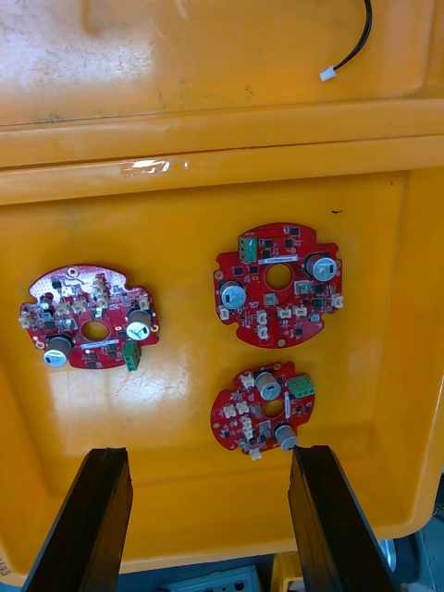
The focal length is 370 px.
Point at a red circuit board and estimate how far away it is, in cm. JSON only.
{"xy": [67, 301], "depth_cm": 24.9}
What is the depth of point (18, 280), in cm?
25.1
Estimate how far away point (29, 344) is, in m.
0.271
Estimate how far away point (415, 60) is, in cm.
21.5
